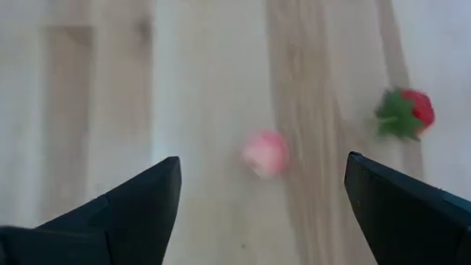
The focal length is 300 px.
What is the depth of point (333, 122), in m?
0.217
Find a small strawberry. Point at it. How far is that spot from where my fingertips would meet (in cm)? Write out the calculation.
Where the fingertips would meet: at (261, 168), depth ≈ 11.0 cm
Small strawberry: at (403, 113), depth ≈ 19.7 cm
Ahead = object depth - fingertip depth = 19.7 - 11.0 = 8.7 cm
Right of the fingertips ≈ 10.3 cm
Down from the fingertips ≈ -2.1 cm
Straight-line distance = √(ahead² + right² + down²) = √(8.7² + 10.3² + (-2.1)²) = 13.6 cm
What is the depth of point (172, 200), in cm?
9.5
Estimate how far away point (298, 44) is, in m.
0.229
